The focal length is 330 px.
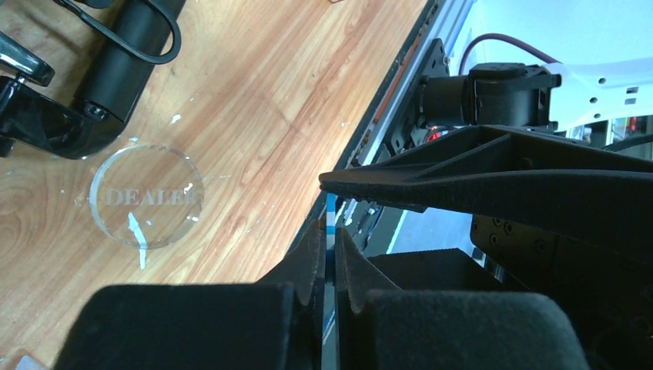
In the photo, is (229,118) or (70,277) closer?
(70,277)

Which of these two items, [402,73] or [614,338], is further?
[402,73]

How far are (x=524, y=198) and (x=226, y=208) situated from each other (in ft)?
0.597

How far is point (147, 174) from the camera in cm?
18.0

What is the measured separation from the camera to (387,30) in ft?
1.200

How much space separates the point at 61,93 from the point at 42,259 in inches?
2.98

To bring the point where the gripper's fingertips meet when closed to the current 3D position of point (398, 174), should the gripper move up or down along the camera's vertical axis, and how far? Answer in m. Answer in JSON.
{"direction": "up", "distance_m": 0.024}

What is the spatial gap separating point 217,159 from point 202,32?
3.03 inches

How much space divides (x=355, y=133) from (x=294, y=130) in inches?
3.50

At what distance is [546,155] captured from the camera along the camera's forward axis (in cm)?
11.7

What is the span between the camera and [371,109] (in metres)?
0.357

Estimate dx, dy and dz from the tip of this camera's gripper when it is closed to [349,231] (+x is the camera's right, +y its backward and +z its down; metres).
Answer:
(0.019, -0.196, 0.026)

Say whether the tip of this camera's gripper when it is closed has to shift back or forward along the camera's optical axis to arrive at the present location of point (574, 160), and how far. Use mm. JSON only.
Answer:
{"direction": "back", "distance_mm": 43}

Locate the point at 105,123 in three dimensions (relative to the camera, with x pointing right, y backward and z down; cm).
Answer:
(-9.9, -14.4, -2.8)

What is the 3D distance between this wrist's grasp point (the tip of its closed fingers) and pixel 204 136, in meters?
0.110

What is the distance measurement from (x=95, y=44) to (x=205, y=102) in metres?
0.061

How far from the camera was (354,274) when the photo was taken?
0.086 m

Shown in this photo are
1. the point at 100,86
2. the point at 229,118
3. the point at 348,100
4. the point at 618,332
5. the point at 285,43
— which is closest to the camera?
the point at 618,332

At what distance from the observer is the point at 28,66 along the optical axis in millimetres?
103

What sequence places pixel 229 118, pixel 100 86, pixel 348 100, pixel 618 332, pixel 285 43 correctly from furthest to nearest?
pixel 348 100 > pixel 285 43 > pixel 229 118 > pixel 100 86 > pixel 618 332

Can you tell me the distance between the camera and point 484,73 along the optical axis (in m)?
0.356

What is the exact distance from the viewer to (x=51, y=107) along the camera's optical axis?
11.7 cm

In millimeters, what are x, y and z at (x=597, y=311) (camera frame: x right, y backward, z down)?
(86, -106, 40)

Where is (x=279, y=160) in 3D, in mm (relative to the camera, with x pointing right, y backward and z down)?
(-41, -259, -22)

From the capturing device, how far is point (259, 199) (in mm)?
248

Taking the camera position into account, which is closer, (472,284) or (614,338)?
(614,338)

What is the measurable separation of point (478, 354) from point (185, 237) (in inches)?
8.04
